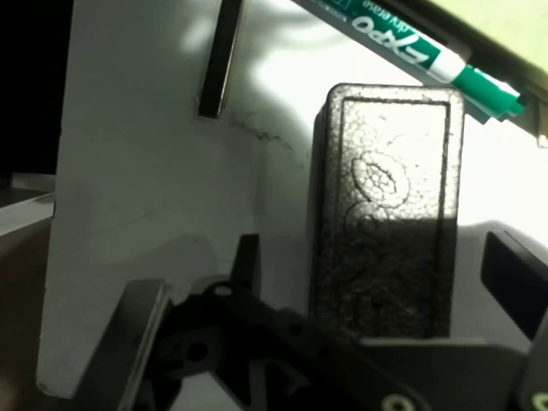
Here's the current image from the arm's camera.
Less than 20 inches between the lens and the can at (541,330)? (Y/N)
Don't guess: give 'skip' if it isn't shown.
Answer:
skip
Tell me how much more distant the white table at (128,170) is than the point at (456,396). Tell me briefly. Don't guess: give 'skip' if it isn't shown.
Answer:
Roughly 4.7 inches.
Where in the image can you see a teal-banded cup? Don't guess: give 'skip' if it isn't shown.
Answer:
skip
